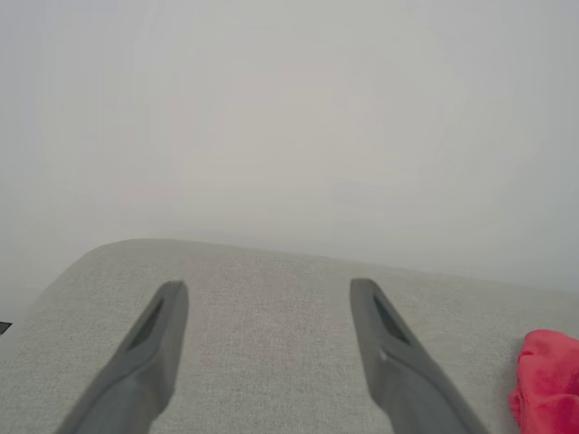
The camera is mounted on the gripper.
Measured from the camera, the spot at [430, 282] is 50.3 cm away.
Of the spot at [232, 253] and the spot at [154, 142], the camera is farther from the spot at [154, 142].
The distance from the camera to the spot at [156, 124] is 62.7 cm.
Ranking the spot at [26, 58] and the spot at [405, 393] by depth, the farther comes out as the spot at [26, 58].
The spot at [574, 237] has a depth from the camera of 70.7 cm.
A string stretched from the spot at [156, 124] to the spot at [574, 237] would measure 72.7 cm.
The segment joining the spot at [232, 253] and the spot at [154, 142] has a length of 24.7 cm.
